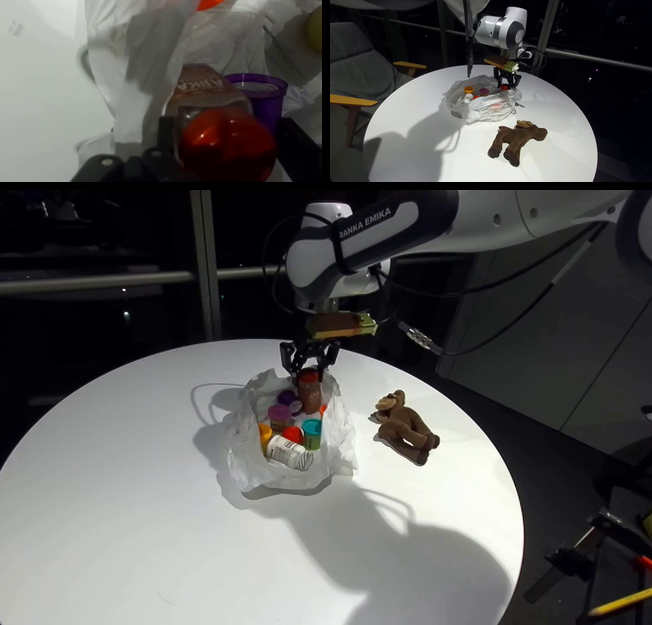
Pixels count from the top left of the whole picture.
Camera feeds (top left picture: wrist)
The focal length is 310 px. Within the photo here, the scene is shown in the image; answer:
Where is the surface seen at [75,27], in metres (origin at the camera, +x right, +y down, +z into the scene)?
(-0.063, -0.047, 0.230)

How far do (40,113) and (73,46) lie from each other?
0.064 meters

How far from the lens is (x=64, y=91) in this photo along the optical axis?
24.7 cm

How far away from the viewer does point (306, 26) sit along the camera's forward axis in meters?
0.222

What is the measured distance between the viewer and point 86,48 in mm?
235

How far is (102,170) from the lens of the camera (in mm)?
110

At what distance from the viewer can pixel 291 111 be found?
24.5cm

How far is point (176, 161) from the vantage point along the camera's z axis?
0.117m

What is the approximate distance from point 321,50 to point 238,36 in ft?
0.182

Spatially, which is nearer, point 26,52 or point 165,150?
point 165,150

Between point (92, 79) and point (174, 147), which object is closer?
point (174, 147)

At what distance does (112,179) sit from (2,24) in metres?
0.176

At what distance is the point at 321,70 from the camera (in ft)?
0.765

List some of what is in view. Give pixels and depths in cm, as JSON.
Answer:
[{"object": "dark purple cup", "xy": [270, 108], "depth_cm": 18.9}]

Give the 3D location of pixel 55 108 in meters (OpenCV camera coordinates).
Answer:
(-0.084, 0.014, 0.252)

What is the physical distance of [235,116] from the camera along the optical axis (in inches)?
5.41

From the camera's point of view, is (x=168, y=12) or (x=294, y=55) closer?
(x=168, y=12)

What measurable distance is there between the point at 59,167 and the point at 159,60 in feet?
0.564
